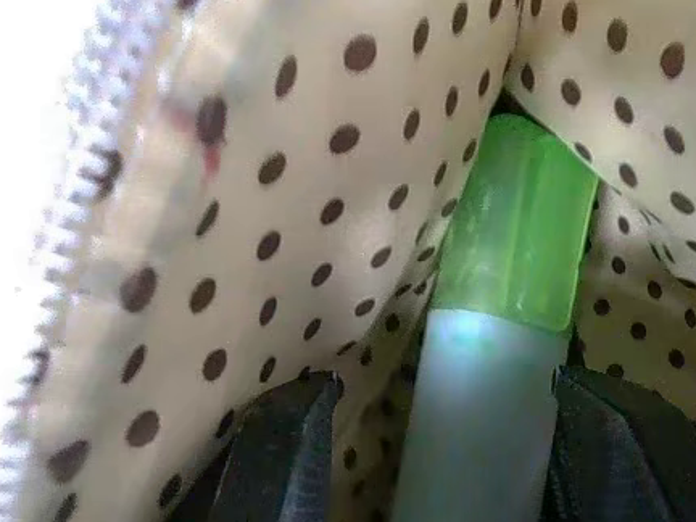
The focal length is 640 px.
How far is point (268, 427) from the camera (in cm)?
7.7
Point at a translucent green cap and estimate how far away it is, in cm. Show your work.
Pixel: (517, 226)
Endpoints: (501, 314), (539, 129)
Span in pixels = √((539 − 501)² + (314 − 129)²) = 189 px
Real span ≈ 3.4 cm
Distance from the camera = focal length × real span / span in pixels = 640 × 3.4 / 189 = 11.5 cm
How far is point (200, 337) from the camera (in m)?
0.071
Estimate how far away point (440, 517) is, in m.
0.113
